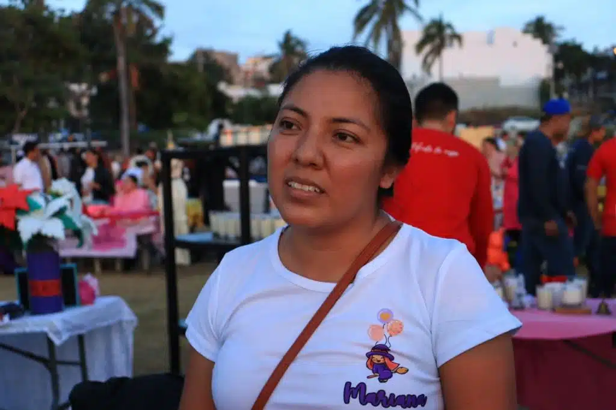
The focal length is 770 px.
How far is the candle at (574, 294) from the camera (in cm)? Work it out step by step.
Edges: (571, 282), (571, 306)
Physical span ≈ 11.8 cm
Span in pixels = 306 - 282 = 24 px
Distance from the camera = focal length * physical span / span in pixels = 770 * 11.8 / 24 = 378.6 cm
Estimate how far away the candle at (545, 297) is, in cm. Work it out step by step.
Edges: (543, 285), (545, 309)
Physical span ≈ 12.2 cm
Span in pixels = sqrt((545 - 543)^2 + (309 - 285)^2) = 24 px
Distance from the camera = focal length * physical span / span in pixels = 770 * 12.2 / 24 = 391.4 cm
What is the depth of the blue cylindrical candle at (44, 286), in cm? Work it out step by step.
Edges: (42, 250), (47, 313)
Physical span ≈ 35.5 cm
Span in pixels = sqrt((47 - 42)^2 + (313 - 250)^2) = 63 px
Distance from the camera = focal length * physical span / span in pixels = 770 * 35.5 / 63 = 433.9 cm
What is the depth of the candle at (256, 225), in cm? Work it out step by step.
Edges: (255, 214), (256, 240)
Physical span ≈ 16.3 cm
Span in pixels = sqrt((256 - 255)^2 + (240 - 214)^2) = 26 px
Distance from the camera = focal length * physical span / span in pixels = 770 * 16.3 / 26 = 482.7 cm
